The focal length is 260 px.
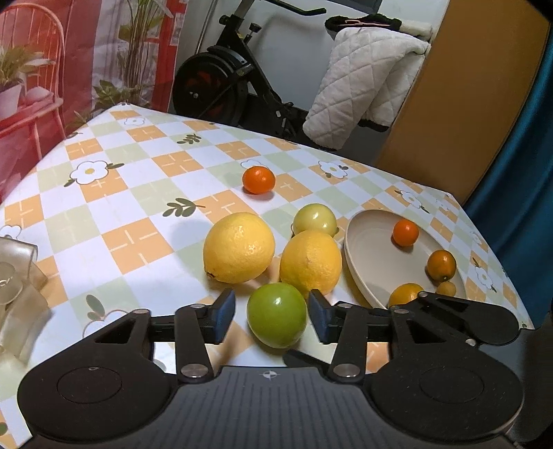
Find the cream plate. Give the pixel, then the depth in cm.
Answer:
(366, 248), 30.0 cm

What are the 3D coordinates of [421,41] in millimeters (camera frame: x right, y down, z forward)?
(528, -671, 591)

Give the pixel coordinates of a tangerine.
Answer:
(258,180)

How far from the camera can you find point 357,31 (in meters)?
0.658

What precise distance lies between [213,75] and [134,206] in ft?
3.503

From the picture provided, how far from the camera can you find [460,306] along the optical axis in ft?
0.460

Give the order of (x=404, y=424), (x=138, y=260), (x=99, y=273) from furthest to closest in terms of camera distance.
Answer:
(x=138, y=260) → (x=99, y=273) → (x=404, y=424)

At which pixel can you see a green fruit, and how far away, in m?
(276, 319), 0.169 m

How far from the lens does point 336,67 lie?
0.713m

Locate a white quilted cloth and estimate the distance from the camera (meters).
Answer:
[359, 83], 0.674 meters

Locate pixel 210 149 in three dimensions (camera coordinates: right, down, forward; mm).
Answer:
(-92, -130, 377)

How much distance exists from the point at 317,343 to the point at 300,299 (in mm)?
50

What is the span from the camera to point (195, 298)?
7.91 inches

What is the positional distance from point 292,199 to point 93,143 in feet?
1.033

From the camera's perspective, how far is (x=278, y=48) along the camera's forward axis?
1117 mm

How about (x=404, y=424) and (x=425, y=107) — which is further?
(x=425, y=107)

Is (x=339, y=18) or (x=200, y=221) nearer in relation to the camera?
(x=200, y=221)

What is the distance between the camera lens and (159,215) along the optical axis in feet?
0.827

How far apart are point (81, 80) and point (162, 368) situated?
0.855m

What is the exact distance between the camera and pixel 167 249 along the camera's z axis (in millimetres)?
227

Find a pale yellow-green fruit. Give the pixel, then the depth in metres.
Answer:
[314,219], 0.256 metres

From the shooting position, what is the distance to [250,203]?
1.009 ft

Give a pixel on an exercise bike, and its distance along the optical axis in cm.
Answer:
(221,79), 103.0 cm
